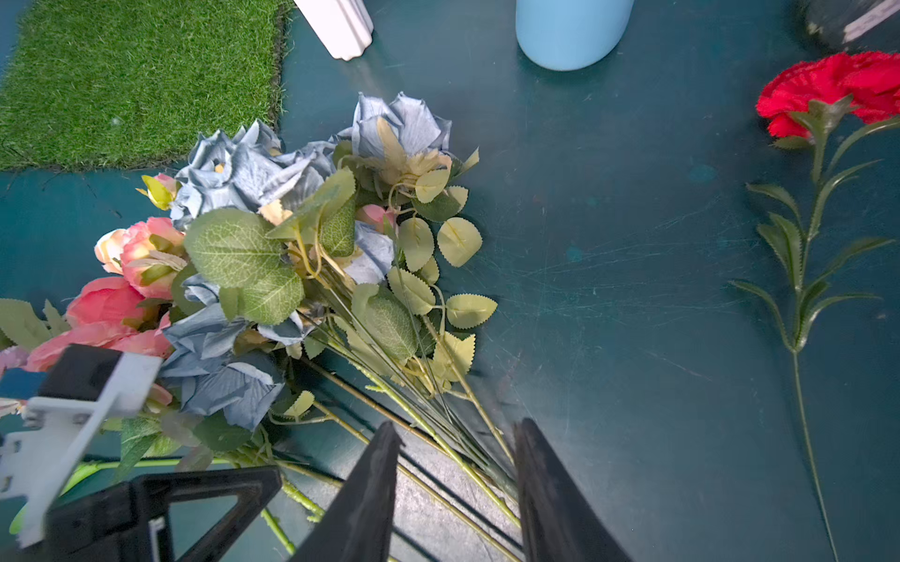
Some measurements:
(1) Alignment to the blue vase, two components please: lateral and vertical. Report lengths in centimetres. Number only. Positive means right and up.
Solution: (9.4, 13.2)
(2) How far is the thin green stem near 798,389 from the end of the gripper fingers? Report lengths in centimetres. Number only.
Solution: 27.2
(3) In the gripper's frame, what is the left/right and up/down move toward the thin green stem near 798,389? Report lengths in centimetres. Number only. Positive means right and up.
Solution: (24.0, -8.1)
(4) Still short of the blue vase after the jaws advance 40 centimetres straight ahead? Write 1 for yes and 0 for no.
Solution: 0
